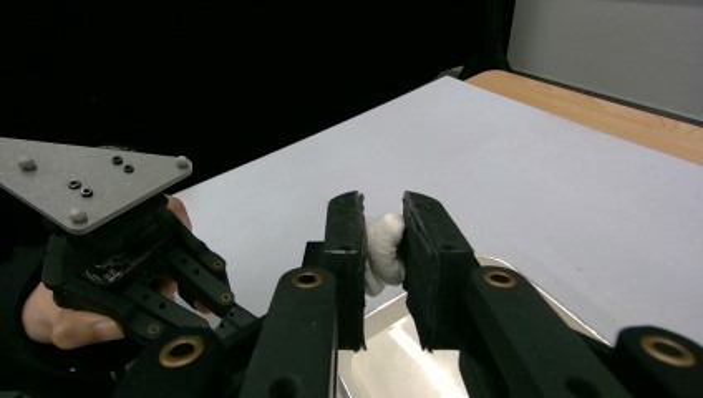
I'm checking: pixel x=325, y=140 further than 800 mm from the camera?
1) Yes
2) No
2
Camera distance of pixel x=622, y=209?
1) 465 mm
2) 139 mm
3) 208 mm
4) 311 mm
4
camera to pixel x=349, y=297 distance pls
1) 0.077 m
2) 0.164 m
1
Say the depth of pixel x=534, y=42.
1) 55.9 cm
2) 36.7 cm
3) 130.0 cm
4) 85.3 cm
3
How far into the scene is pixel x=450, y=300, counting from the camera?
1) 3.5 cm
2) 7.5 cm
2
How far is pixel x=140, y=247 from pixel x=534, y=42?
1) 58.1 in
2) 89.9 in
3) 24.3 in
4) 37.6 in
1
